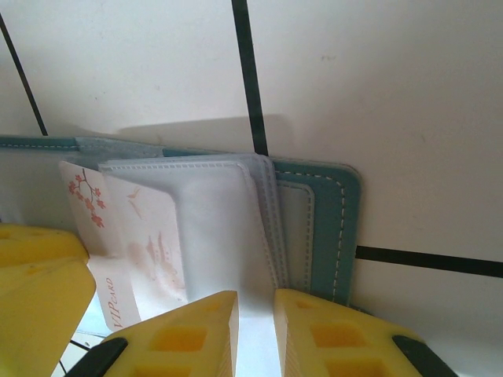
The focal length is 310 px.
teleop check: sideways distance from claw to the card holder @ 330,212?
Best guess: 17 millimetres to the right.
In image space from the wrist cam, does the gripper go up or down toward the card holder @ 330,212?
Move the hand up.
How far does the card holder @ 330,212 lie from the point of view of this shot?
The camera is 77 millimetres from the card holder @ 330,212.
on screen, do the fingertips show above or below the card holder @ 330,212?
In the picture, the fingertips are below the card holder @ 330,212.
